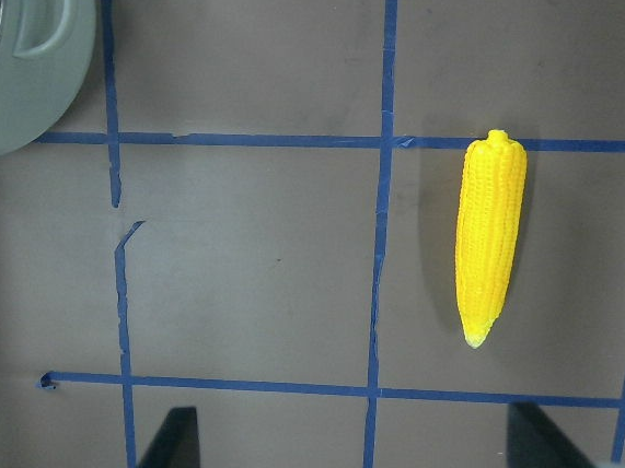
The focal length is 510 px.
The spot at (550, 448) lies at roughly 11.9 centimeters from the camera.
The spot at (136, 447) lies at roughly 52.5 centimeters from the camera.
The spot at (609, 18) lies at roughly 41.0 centimeters from the camera.
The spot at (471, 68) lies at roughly 42.5 centimeters from the camera.
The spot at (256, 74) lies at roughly 43.8 centimeters from the camera.
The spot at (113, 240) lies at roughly 47.9 centimeters from the camera.
